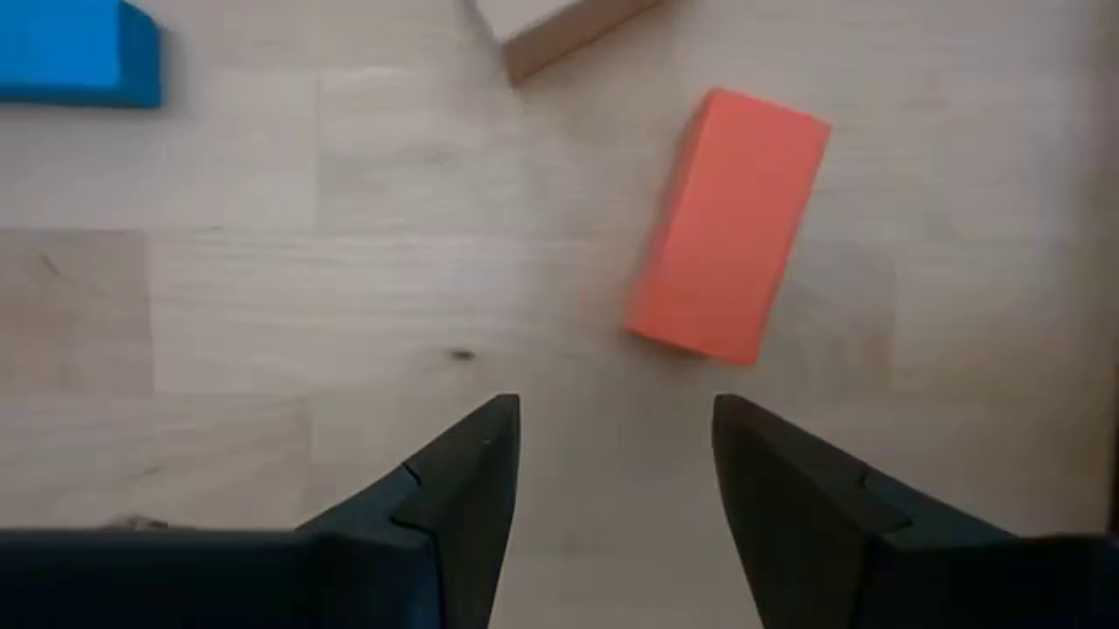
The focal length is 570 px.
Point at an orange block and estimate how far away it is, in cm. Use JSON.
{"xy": [752, 156], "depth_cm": 13.5}
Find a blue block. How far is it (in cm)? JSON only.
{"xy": [79, 44], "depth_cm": 14.8}
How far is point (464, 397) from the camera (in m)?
0.17
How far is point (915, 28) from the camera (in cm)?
16.0
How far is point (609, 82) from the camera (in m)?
0.16
